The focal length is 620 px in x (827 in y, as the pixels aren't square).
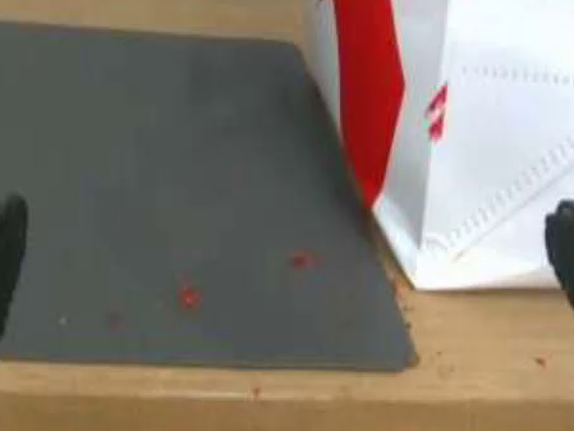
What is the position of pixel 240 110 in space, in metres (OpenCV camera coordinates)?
(-0.038, -0.063, 0.494)

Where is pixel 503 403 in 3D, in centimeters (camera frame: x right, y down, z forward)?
(9.6, 6.3, 28.5)

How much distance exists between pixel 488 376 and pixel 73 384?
188 mm

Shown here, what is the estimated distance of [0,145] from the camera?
0.40 metres

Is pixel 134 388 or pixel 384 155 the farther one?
pixel 384 155

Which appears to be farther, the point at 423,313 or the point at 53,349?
the point at 423,313

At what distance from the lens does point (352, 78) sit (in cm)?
35.8

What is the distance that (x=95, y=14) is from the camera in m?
0.64

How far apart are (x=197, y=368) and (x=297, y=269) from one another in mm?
85

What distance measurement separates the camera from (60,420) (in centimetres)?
25.4

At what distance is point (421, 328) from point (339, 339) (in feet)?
0.15

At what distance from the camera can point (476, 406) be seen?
283mm

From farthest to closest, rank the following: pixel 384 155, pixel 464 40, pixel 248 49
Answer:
pixel 248 49
pixel 384 155
pixel 464 40

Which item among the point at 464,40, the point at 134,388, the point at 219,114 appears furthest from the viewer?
the point at 219,114

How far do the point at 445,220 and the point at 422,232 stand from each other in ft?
0.04

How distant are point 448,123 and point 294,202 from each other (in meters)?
0.11

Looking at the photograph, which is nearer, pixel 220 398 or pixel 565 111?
pixel 220 398

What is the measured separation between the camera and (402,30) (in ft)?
1.04

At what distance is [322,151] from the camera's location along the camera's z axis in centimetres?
45.4

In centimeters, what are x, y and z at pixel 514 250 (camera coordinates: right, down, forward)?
(11.8, 1.4, 33.4)

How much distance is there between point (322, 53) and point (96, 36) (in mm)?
286

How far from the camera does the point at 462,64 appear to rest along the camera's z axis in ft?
1.00

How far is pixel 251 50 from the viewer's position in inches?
24.01
